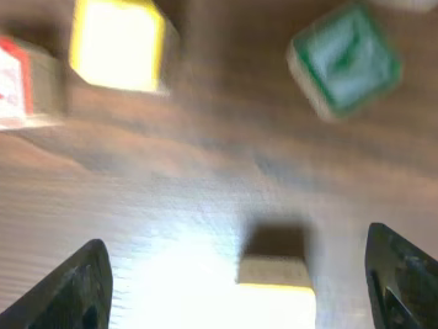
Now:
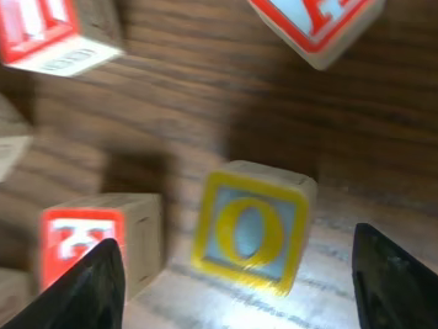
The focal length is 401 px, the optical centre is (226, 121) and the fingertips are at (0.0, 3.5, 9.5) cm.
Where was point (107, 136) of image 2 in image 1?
[5, 13]
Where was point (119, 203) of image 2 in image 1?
[20, 45]
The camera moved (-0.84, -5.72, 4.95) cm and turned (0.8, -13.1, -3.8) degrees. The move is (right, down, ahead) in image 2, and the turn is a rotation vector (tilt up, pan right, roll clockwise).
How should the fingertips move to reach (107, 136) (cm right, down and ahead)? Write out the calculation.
Same point in image 1: (5, 13)
Lens distortion: small
With the camera's turn undone = (5, 13) rotated by (-0.8, 13.1, 3.8) degrees = (120, 18)
Parallax in y = 18 − 136 = -118 px
Pixels from centre = 18 − 121 = -103 px
Depth = (focal length × move down − pixels from centre × move ahead) / parallax = (401 × (-5.72) − (-103) × 4.95) / (-118) = (-2293.72 − (-509.85)) / (-118) = -1783.87 / (-118) = 15.1 cm
Right of the camera = (x − centre x) × depth / focal length = (107 − 226) × 15.1 / 401 = -4.5 cm
Down from the camera = (y − centre y) × depth / focal length = (136 − 121) × 15.1 / 401 = 0.6 cm
Offset = (right, down, depth) − fingertips = (-4.5, 0.6, 15.1) − (0.0, 3.5, 9.5) = (-4.5, -2.9, 5.6) cm
If I closed now, would that point be between the fingertips? no
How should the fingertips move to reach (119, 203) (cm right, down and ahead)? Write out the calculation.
Same point in image 1: (20, 45)
Lens distortion: small
With the camera's turn undone = (20, 45) rotated by (-0.8, 13.1, 3.8) degrees = (130, 47)
Parallax in y = 47 − 203 = -156 px
Pixels from centre = 47 − 121 = -74 px
Depth = (focal length × move down − pixels from centre × move ahead) / parallax = (401 × (-5.72) − (-74) × 4.95) / (-156) = (-2293.72 − (-366.3)) / (-156) = -1927.42 / (-156) = 12.4 cm
Right of the camera = (x − centre x) × depth / focal length = (119 − 226) × 12.4 / 401 = -3.3 cm
Down from the camera = (y − centre y) × depth / focal length = (203 − 121) × 12.4 / 401 = 2.5 cm
Offset = (right, down, depth) − fingertips = (-3.3, 2.5, 12.4) − (0.0, 3.5, 9.5) = (-3.3, -1.0, 2.9) cm
If I closed now, would that point be between the fingertips? no
